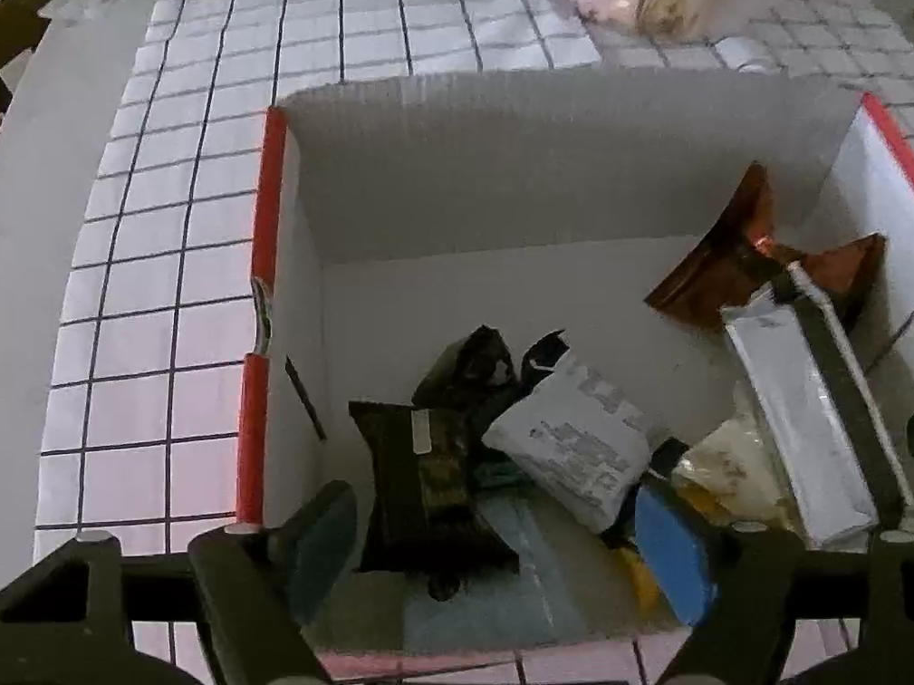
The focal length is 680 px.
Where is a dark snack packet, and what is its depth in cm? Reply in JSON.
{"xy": [426, 527], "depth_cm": 22.0}
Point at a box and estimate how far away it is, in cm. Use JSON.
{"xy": [421, 208], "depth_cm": 31.8}
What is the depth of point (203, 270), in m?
0.34
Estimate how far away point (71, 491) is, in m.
0.27
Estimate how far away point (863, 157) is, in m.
0.29
